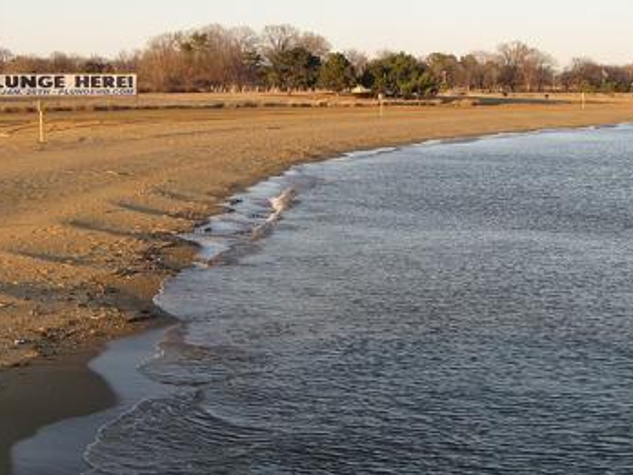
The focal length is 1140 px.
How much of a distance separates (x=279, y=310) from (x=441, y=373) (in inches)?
150

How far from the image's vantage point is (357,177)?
38.5 metres

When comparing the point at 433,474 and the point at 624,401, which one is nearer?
the point at 433,474

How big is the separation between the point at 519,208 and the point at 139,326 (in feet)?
57.4

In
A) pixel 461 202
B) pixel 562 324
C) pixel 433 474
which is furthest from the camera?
pixel 461 202

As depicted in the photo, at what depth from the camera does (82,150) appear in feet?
133

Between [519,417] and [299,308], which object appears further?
[299,308]

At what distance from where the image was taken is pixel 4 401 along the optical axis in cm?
1070

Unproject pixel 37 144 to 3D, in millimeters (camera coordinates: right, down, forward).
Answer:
(-10502, -3480, 42251)

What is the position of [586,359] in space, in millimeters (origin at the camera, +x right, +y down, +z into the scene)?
(3066, 1381, 13413)

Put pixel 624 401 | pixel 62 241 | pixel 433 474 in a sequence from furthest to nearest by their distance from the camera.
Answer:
pixel 62 241 → pixel 624 401 → pixel 433 474

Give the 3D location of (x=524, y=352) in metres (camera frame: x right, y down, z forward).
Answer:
(2.42, 1.33, 13.69)

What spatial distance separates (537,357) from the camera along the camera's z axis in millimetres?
13438

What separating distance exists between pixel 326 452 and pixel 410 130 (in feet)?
203

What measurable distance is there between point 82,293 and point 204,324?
6.80 ft

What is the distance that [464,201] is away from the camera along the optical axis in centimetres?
3143

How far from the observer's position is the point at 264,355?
1322 centimetres

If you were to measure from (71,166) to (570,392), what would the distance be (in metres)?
23.9

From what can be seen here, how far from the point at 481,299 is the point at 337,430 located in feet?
22.6

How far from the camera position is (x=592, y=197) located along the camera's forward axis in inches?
1315

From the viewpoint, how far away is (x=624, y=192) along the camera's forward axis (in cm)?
3517

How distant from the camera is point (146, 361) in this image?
41.7ft

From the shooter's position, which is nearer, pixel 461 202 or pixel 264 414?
pixel 264 414
